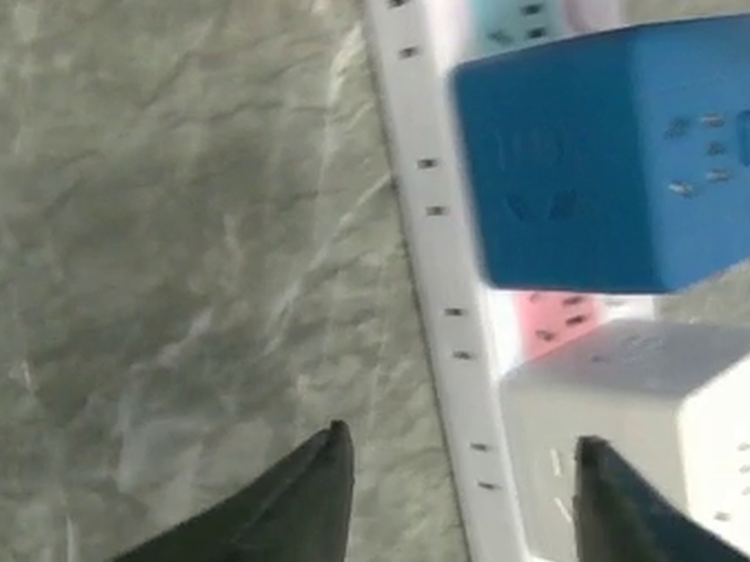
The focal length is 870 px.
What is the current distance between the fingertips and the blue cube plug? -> 3.1in
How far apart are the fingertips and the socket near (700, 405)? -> 3.3in
